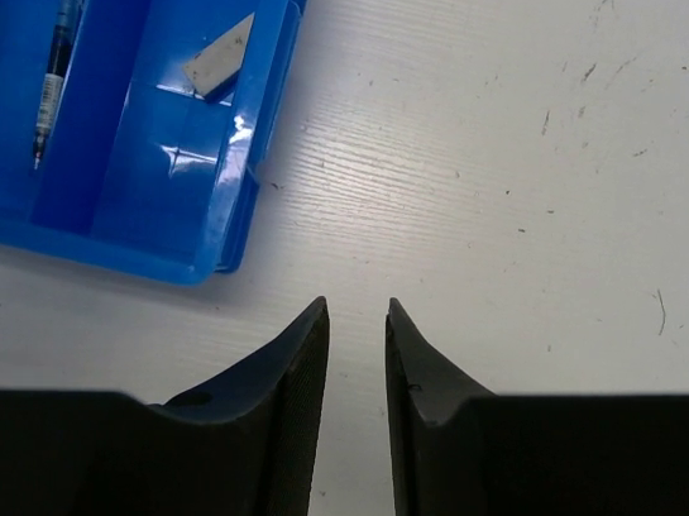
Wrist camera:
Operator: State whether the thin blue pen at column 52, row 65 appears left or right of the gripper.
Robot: Left.
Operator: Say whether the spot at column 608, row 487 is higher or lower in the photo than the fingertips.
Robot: Lower.
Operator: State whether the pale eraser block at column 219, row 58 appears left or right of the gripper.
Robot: Left.
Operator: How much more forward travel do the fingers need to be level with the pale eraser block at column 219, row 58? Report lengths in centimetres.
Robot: 17.6cm.
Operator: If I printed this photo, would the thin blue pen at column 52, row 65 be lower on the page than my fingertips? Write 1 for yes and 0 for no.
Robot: 0.
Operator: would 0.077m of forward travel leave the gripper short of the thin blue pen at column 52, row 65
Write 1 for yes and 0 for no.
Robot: 1
